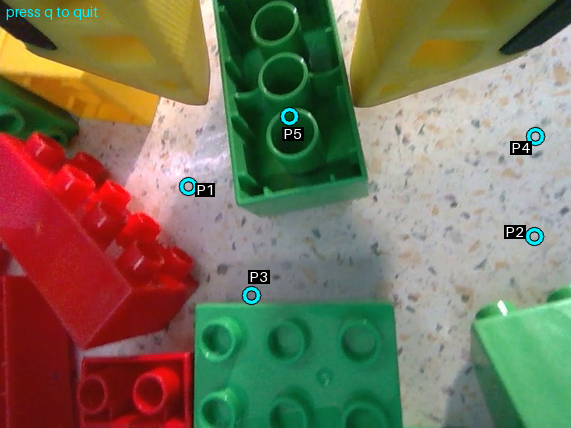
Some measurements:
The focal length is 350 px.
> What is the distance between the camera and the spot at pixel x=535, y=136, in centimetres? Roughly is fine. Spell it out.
Nine centimetres
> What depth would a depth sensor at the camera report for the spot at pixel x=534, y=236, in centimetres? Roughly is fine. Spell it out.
Nine centimetres
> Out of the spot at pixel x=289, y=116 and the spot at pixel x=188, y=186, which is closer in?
The spot at pixel x=289, y=116
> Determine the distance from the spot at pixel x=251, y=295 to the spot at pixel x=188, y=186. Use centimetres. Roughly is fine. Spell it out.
Four centimetres
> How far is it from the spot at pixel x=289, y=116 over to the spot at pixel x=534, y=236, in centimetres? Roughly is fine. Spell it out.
Seven centimetres
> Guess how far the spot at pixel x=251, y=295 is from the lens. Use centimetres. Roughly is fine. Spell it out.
Ten centimetres
